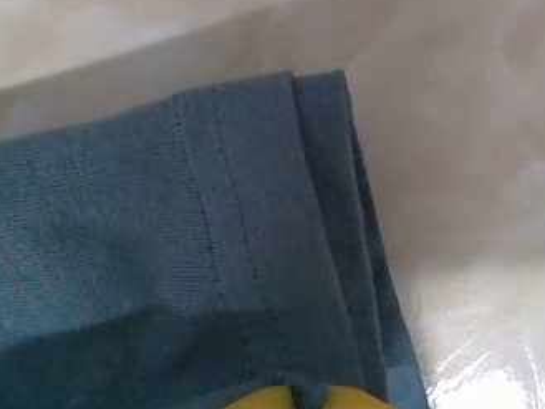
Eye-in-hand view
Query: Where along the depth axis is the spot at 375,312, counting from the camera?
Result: 11.4 cm
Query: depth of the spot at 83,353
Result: 11.9 cm
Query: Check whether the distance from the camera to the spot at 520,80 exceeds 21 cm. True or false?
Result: false
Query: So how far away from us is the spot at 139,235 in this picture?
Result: 11.3 cm
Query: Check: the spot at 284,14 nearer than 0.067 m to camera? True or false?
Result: false
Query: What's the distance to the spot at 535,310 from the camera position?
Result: 11.6 cm
